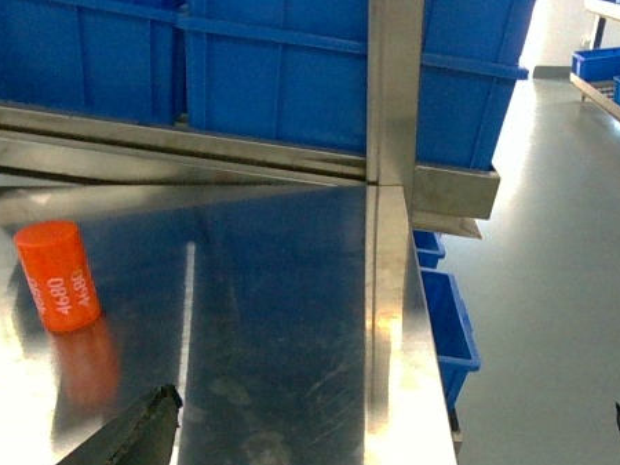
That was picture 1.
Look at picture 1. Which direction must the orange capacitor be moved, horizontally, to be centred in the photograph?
right

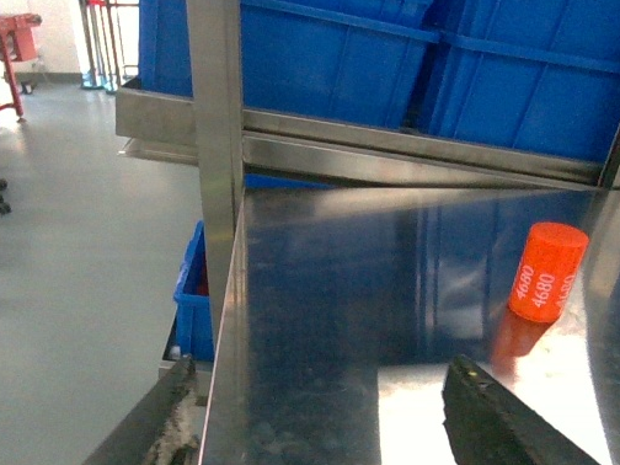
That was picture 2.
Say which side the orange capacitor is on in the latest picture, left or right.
right

